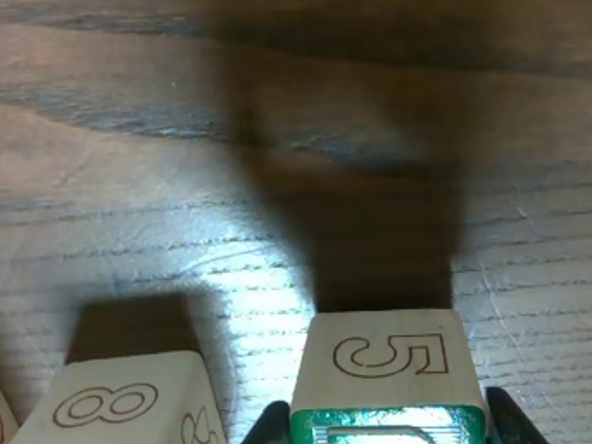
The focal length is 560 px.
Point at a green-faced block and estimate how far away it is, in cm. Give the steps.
Position in the image: (389, 418)
Edge pixels: (292, 432), (485, 432)
Span in the image = 485 - 292 = 193 px
Actual span ≈ 2.9 cm
Depth = focal length * actual span / span in the image = 560 * 2.9 / 193 = 8.4 cm
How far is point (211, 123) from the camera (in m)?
0.101
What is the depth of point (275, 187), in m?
0.106
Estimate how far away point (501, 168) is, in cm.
10.7
